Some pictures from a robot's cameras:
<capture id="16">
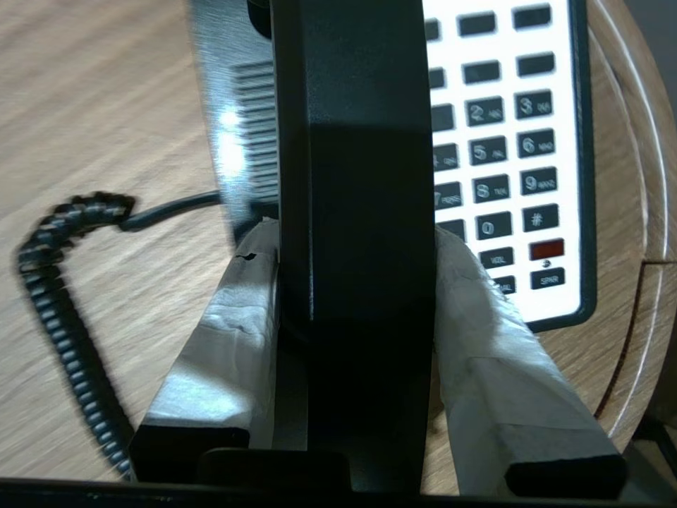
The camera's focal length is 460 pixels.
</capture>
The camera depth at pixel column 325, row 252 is 11.6 centimetres.
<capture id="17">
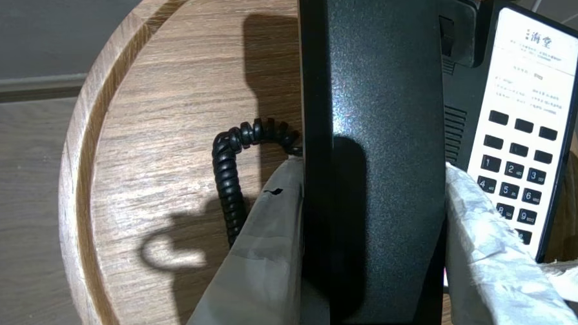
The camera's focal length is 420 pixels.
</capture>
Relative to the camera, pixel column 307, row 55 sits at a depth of 11.9 centimetres.
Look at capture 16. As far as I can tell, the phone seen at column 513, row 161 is 18.2 centimetres from the camera.
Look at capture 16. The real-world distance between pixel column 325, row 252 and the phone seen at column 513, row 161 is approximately 10.3 centimetres.
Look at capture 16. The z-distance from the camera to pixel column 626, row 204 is 23.7 centimetres.
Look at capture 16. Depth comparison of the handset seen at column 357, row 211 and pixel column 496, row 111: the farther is pixel column 496, row 111.
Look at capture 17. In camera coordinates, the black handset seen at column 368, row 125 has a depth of 11.5 centimetres.
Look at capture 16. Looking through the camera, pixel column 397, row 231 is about 12.0 centimetres away.
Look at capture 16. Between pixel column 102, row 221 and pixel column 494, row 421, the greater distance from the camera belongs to pixel column 102, row 221.
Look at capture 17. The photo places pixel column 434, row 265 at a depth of 11.5 centimetres.
